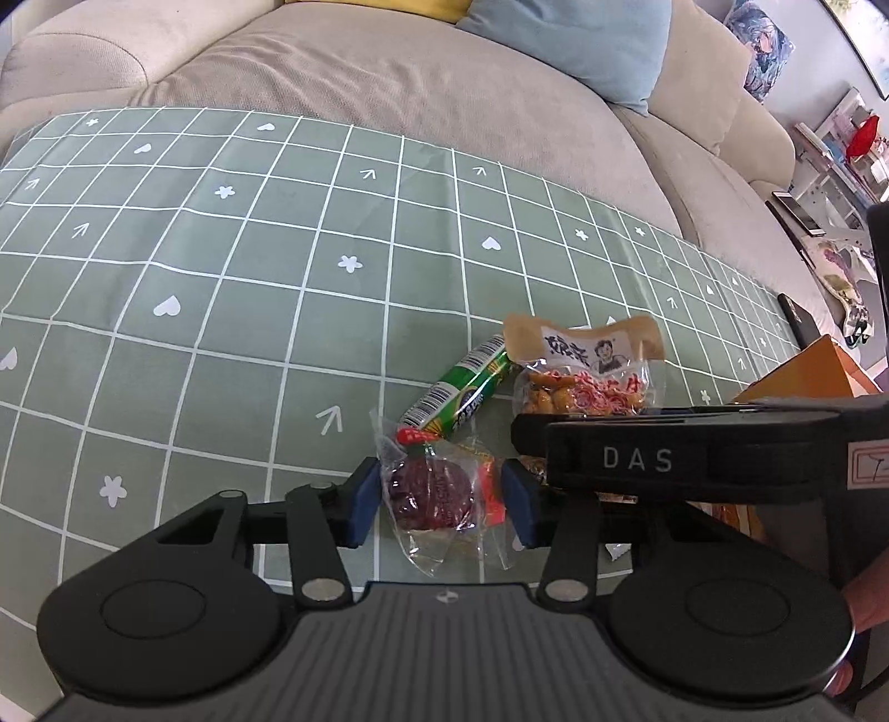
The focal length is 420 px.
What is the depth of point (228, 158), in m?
0.246
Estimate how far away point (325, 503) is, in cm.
9.8
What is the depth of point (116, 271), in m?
0.174
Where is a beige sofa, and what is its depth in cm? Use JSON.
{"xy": [389, 67], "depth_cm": 39.7}
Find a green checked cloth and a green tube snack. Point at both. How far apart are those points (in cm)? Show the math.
Green checked cloth: at (223, 289), depth ≈ 19.5 cm
Green tube snack: at (462, 397), depth ≈ 18.8 cm
Difference in the image plane ≈ 13.7 cm
Depth difference = 19.5 - 18.8 = 0.7 cm
Total distance = √(difference in the image plane² + depth difference²) = √(13.7² + 0.7²) = 13.7 cm
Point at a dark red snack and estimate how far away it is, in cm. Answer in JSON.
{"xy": [434, 495], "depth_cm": 13.8}
